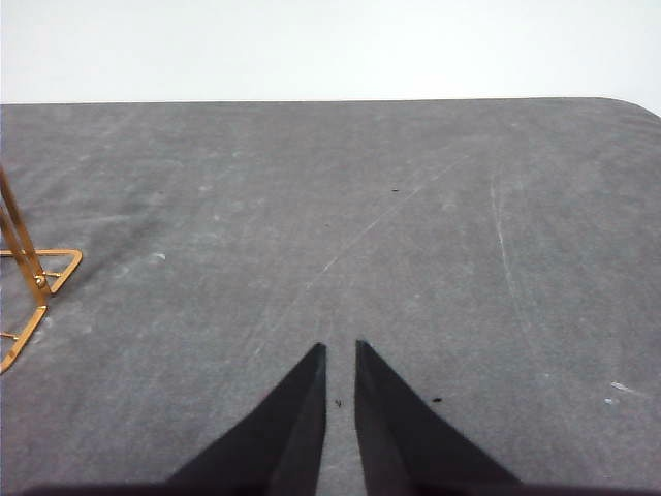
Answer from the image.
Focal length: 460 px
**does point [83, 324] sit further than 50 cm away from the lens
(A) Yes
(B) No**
B

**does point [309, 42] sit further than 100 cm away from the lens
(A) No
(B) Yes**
A

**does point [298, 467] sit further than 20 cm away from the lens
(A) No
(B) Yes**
A

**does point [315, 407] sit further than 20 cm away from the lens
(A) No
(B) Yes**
A

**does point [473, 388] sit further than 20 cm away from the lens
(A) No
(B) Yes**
B

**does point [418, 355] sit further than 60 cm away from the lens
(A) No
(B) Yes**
A

